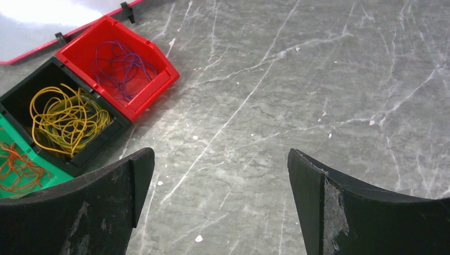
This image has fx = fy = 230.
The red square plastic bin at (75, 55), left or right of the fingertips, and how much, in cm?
Left by 27.9 centimetres

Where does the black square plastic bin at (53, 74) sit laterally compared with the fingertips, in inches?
Left by 12.2 inches

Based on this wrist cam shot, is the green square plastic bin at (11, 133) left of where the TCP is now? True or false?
True

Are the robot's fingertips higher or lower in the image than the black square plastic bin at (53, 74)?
Lower

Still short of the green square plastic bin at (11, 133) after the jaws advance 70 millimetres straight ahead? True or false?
True

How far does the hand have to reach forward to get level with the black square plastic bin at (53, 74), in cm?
25.2 centimetres

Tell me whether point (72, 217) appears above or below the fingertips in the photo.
Below

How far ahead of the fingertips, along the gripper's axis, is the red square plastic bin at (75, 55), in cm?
28.9 centimetres

